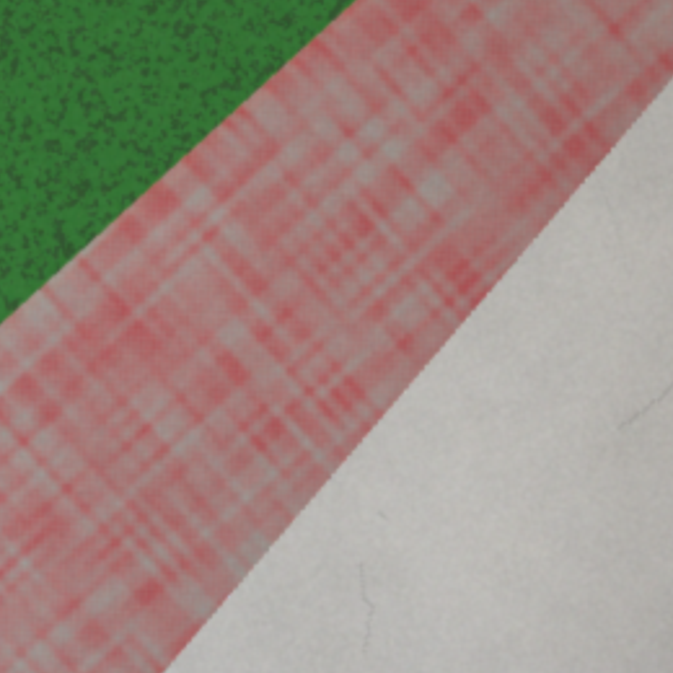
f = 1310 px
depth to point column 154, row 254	18.6 centimetres
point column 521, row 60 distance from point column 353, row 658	8.8 centimetres
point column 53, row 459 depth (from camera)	18.3 centimetres
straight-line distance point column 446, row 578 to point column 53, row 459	5.8 centimetres
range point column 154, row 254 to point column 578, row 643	8.2 centimetres
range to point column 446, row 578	18.5 centimetres
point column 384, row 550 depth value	18.4 centimetres
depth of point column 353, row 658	18.3 centimetres
